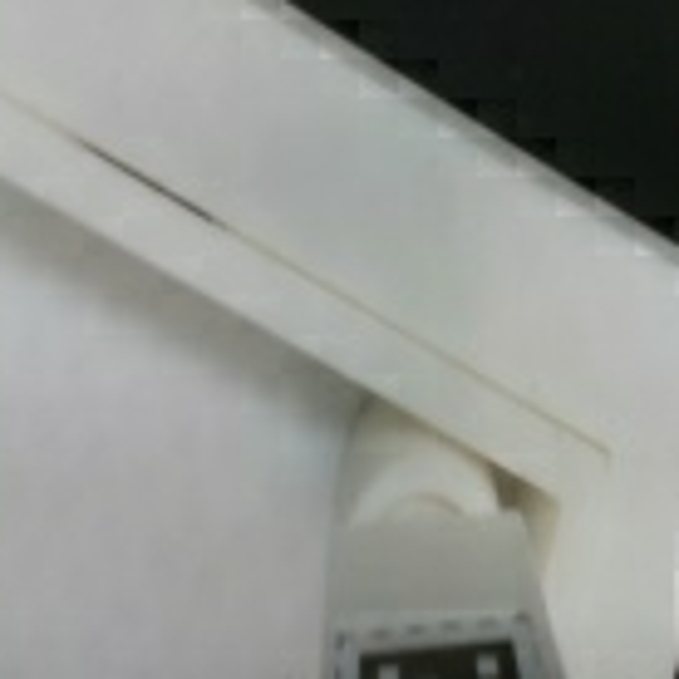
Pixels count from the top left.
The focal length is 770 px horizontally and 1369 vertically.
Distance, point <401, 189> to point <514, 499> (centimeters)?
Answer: 4 centimeters or so.
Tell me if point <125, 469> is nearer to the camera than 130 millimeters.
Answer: No.
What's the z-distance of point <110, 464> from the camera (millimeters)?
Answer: Point <110, 464> sits about 163 millimeters away.
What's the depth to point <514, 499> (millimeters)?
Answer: About 138 millimeters.
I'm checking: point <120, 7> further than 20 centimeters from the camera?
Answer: No.
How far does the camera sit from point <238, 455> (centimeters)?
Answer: About 16 centimeters from the camera.
